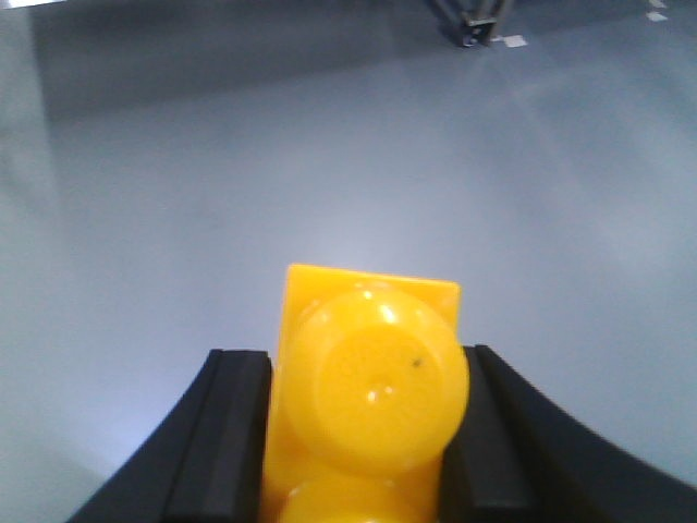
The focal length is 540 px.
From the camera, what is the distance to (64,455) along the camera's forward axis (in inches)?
38.80

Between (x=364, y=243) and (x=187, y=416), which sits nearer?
(x=187, y=416)

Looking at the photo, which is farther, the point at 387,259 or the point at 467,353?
the point at 387,259

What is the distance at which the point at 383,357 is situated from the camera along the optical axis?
86 millimetres

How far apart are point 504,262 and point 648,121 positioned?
73.9cm

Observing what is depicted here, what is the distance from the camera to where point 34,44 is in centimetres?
146.3

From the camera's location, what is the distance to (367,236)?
4.287ft

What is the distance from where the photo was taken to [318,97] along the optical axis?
1.513 meters

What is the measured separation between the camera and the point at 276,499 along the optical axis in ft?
0.311

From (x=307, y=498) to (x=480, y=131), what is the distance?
1.538 m

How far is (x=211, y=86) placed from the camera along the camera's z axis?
1.476 meters

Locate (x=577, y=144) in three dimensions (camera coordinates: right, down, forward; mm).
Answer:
(657, -288, 1558)

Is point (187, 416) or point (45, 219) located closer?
point (187, 416)

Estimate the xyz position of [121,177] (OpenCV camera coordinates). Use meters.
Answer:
(-0.540, -0.161, 1.294)

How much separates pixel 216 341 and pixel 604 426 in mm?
833

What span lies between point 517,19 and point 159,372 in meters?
1.570

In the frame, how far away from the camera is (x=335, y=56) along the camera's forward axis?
160.9 centimetres

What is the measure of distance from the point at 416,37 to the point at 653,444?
1.278m

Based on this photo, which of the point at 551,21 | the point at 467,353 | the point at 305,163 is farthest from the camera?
the point at 551,21

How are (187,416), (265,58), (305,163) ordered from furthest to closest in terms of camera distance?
1. (265,58)
2. (305,163)
3. (187,416)

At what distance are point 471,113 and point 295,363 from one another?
1.569 metres

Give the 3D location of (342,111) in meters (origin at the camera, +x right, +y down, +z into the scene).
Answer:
(-0.016, -0.369, 1.500)

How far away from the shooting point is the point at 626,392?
1.194 m
